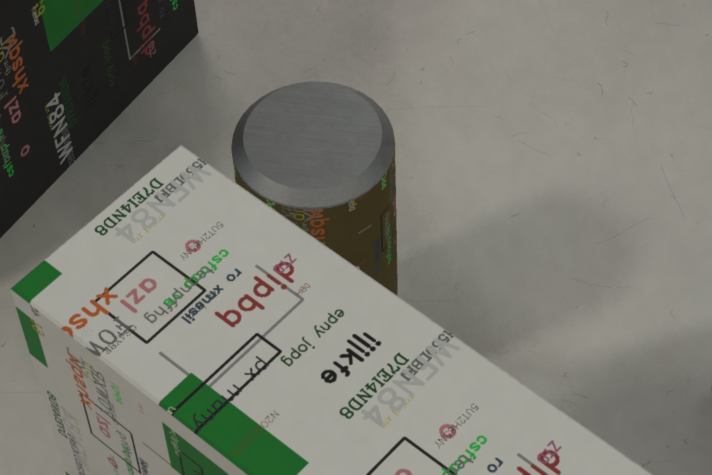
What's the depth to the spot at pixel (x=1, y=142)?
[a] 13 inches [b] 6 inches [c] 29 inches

[c] 29 inches

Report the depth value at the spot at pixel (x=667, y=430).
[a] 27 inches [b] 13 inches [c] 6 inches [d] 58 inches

[a] 27 inches

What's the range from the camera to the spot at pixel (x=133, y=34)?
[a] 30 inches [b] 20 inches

[a] 30 inches

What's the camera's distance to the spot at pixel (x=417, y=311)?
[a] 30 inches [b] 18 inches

[b] 18 inches

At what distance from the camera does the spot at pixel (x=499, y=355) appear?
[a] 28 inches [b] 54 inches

[a] 28 inches

